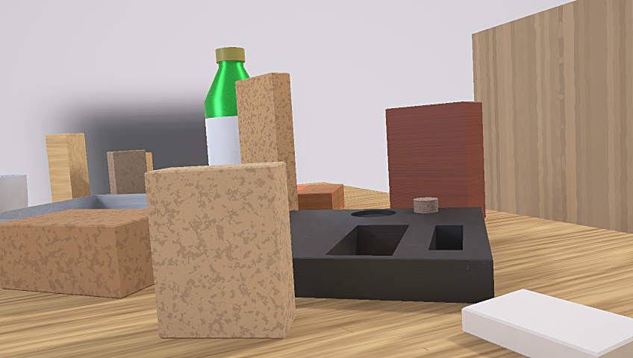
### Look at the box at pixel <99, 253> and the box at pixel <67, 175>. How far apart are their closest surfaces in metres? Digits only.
0.201

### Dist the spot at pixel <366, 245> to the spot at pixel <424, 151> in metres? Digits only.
0.134

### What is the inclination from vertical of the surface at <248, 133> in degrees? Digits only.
0

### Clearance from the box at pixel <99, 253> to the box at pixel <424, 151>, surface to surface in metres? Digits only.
0.203

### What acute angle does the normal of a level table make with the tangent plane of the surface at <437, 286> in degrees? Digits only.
0

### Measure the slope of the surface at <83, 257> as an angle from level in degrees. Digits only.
90

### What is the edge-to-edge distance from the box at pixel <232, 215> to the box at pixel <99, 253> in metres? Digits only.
0.054

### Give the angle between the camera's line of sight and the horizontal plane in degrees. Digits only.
5

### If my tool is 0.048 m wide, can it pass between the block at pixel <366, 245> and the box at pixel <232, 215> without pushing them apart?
Nope

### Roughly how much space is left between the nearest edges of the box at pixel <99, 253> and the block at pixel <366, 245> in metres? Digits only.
0.033

